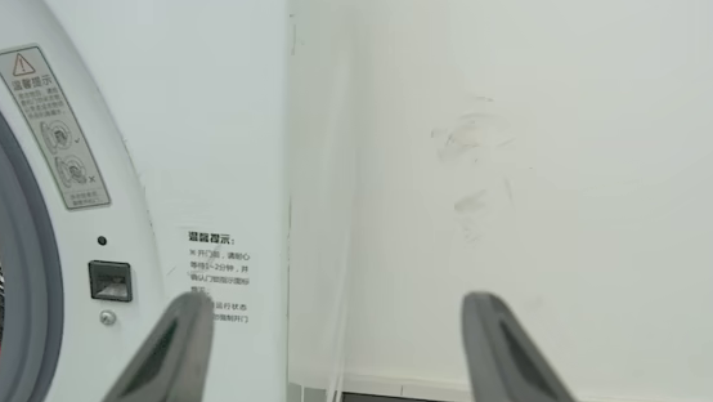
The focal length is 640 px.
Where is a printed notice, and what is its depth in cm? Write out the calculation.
Pixel: (30, 80)
Edge pixels: (14, 50), (93, 207)
Apparent size = √((93 − 14)² + (207 − 50)²) = 176 px
True size ≈ 8.2 cm
Depth = focal length × true size / apparent size = 640 × 8.2 / 176 = 29.8 cm
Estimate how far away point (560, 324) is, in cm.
96.8
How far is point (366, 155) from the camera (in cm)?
88.1
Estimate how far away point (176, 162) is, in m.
0.292
